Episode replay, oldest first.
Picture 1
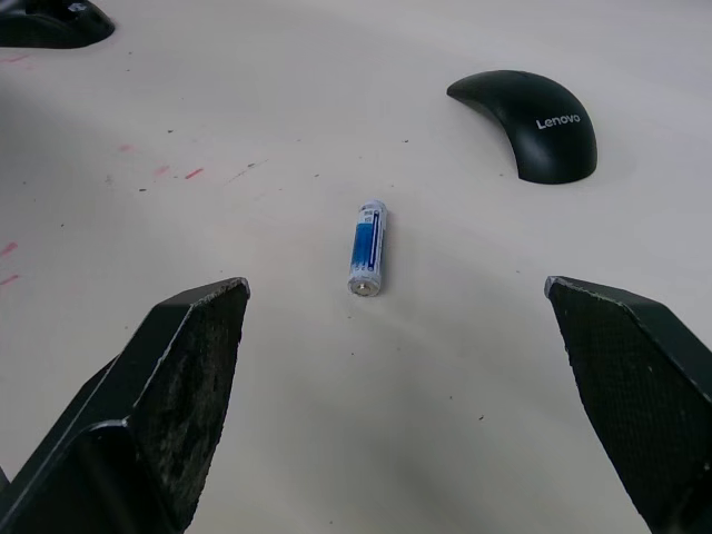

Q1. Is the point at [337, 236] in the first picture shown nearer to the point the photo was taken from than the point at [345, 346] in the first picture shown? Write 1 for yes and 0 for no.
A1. 0

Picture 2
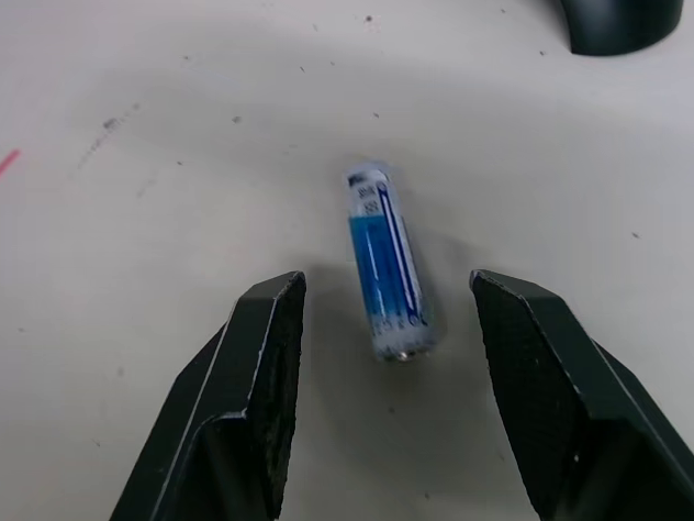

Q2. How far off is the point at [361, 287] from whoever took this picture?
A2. Roughly 4.2 in from the viewpoint.

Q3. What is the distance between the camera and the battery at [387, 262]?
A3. It's 4.2 in away.

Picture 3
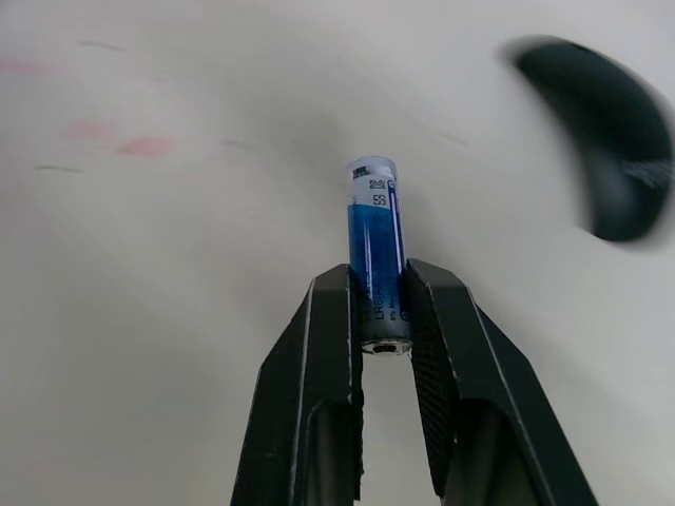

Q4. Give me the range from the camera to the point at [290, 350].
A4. The camera is 2.6 in from the point at [290, 350].

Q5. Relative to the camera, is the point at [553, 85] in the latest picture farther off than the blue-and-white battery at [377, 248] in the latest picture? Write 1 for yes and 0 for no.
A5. 1

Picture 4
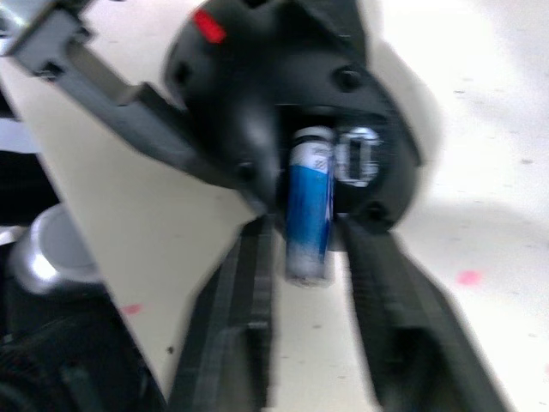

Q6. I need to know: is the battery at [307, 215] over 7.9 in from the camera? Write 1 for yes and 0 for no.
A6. 0

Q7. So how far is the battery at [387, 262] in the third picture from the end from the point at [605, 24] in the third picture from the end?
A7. ~4.3 in

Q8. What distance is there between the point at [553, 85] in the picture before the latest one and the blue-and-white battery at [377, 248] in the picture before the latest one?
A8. The distance is about 6.5 in.

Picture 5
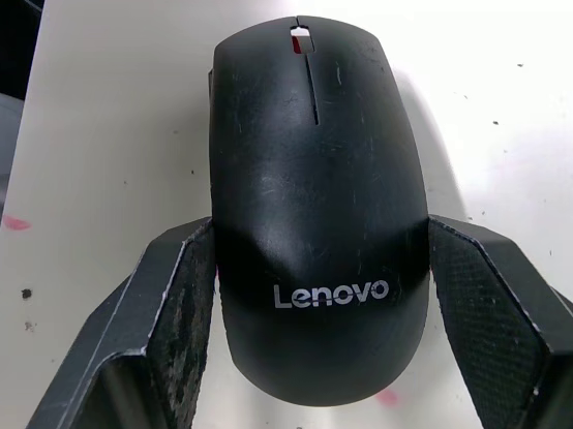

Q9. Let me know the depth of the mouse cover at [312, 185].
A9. Depth: 3.5 in.

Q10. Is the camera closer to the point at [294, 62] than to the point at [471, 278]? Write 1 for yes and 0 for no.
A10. 0

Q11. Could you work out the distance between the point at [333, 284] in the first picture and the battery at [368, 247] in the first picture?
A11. I'd say 0.9 in.

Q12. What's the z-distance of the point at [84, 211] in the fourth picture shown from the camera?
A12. That's 5.8 in.

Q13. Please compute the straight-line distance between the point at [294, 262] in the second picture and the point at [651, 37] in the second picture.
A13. Around 5.4 in.

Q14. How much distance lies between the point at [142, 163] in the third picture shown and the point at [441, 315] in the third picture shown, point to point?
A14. I get 4.7 in.

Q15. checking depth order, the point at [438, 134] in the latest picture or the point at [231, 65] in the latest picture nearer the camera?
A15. The closer one is the point at [231, 65] in the latest picture.

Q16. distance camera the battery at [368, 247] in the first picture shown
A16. Its depth is about 7.4 in.

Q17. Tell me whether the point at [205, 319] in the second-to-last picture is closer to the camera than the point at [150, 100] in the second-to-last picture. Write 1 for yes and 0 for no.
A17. 1

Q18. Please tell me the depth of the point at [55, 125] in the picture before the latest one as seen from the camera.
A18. Depth: 6.1 in.

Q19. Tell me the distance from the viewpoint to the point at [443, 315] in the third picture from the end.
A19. Its depth is about 2.7 in.

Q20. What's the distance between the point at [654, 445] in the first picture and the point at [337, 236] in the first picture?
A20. Around 6.2 in.

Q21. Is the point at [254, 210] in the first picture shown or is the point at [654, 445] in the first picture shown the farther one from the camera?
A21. I'd go with the point at [254, 210] in the first picture shown.

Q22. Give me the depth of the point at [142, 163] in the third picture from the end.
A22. That's 5.6 in.

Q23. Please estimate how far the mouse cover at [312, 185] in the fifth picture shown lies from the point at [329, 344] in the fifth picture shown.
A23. That's roughly 1.3 in.

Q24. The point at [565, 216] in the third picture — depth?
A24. The point at [565, 216] in the third picture sits about 6.8 in away.

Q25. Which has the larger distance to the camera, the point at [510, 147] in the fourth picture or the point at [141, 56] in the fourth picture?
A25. It's the point at [141, 56] in the fourth picture.

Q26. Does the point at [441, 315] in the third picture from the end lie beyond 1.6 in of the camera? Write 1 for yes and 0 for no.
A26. 1

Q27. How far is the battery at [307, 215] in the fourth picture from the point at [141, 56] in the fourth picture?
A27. About 4.3 in apart.

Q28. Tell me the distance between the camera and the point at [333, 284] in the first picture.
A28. Its depth is about 7.5 in.

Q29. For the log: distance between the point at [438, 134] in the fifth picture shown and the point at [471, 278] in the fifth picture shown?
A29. Looks like 3.1 in.

